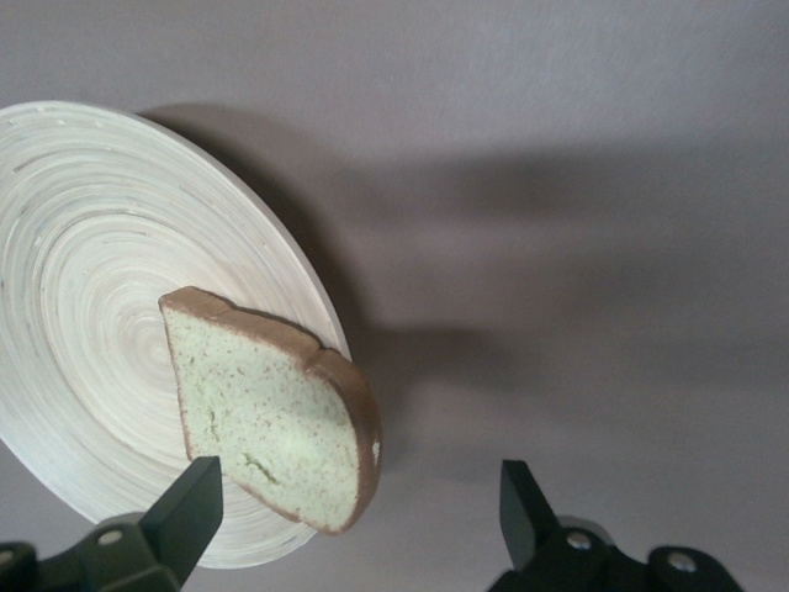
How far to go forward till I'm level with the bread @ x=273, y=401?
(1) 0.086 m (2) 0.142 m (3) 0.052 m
(1) 0.086 m
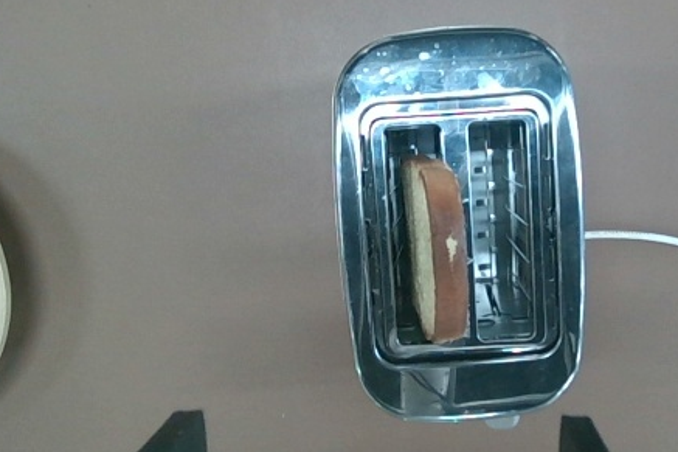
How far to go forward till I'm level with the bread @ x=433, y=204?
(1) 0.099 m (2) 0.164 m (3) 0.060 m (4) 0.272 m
(2) 0.164 m
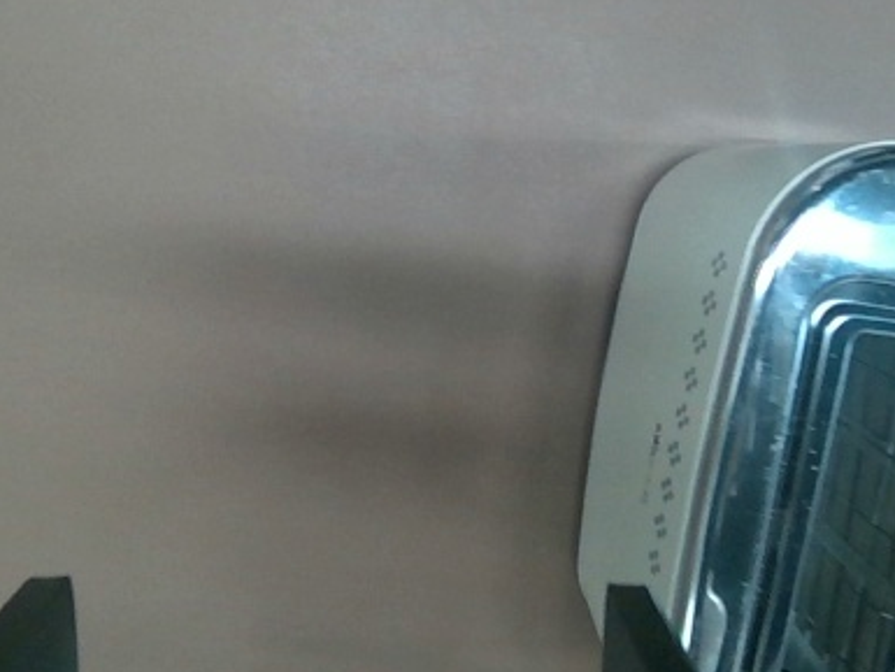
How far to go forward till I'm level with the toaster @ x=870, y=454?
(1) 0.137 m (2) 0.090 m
(1) 0.137 m
